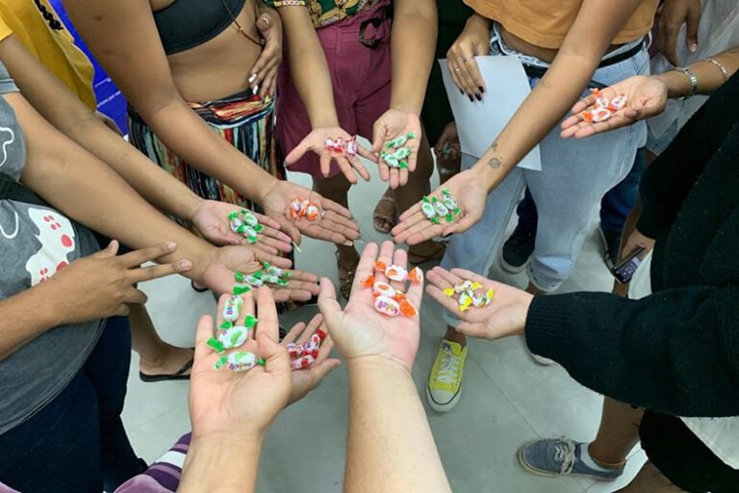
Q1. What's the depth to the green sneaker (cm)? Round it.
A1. 193

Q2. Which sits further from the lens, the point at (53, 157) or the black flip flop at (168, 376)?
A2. black flip flop at (168, 376)

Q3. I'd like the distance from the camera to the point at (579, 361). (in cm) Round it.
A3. 122

